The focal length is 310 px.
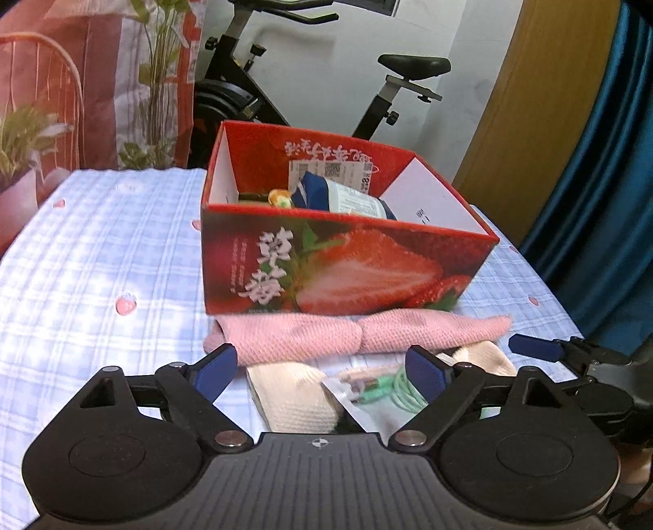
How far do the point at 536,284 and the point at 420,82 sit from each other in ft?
3.314

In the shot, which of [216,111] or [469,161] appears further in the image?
[216,111]

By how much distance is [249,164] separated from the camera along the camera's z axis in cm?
40.4

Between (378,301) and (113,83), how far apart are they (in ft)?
2.233

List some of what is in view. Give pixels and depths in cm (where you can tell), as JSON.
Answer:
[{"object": "blue checked cloth", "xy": [102, 265], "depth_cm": 29.2}, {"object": "red strawberry-print box", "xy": [347, 265], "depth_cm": 27.3}, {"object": "blue curtain", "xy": [604, 163]}, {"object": "long pink knit cloth", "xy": [355, 334], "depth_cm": 27.5}, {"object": "blue-and-white packet", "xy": [347, 200], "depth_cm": 33.9}]

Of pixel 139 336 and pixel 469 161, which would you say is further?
pixel 469 161

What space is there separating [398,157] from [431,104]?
0.937 meters

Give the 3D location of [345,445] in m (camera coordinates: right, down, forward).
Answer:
(0.005, 0.036, 0.058)

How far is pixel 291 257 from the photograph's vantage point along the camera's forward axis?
10.01 inches

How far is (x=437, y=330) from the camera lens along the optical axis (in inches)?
11.45

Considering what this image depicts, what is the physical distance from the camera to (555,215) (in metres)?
0.708

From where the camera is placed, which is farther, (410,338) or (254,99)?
(254,99)

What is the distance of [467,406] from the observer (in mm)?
71

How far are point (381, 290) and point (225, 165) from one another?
8.99 inches

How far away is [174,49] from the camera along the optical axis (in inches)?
22.95

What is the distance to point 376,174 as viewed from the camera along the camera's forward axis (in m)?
0.455

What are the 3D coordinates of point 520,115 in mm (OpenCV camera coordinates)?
(513, -416, 582)

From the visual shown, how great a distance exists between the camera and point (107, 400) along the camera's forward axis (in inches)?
2.93
